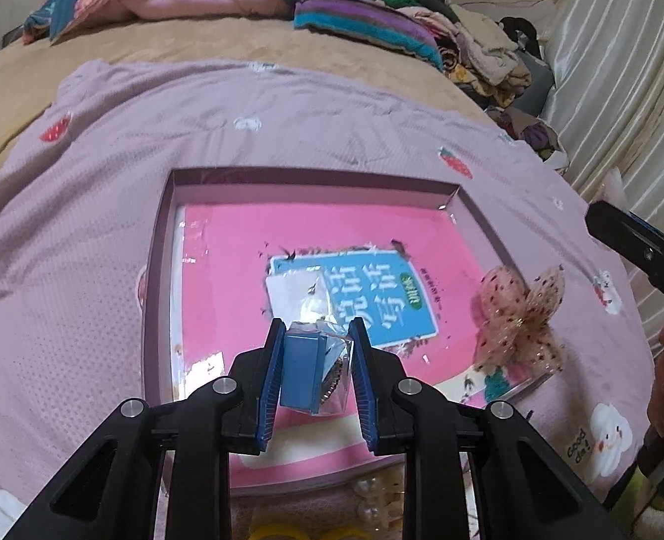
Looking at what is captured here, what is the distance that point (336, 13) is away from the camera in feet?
2.568

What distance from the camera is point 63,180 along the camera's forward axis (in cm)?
18.7

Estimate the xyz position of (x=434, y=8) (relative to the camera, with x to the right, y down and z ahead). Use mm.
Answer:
(598, -1425, 1159)

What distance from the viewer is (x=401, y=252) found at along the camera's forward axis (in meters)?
0.276

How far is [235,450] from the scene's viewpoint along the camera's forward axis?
63 millimetres

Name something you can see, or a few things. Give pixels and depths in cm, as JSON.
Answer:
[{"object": "pink tray", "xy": [216, 256], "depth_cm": 21.8}, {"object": "small blue box", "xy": [299, 370], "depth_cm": 10.4}, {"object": "blue card", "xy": [365, 296], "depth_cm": 23.2}, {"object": "purple blanket", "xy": [66, 247], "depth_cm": 17.2}]

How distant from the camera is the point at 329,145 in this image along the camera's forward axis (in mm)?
347

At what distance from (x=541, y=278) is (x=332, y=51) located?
0.783 metres

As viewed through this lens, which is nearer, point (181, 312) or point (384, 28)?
point (181, 312)

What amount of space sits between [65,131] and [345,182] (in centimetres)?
32.8

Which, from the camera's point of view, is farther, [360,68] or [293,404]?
[360,68]

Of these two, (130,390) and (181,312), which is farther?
(181,312)

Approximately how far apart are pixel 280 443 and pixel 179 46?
2.566ft

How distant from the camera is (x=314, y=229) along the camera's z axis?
262 millimetres

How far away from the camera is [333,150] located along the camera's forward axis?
0.341m

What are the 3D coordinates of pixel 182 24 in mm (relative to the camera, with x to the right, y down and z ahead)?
(-468, -782, 651)

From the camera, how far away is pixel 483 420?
6.7 centimetres

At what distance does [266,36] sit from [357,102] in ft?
1.594
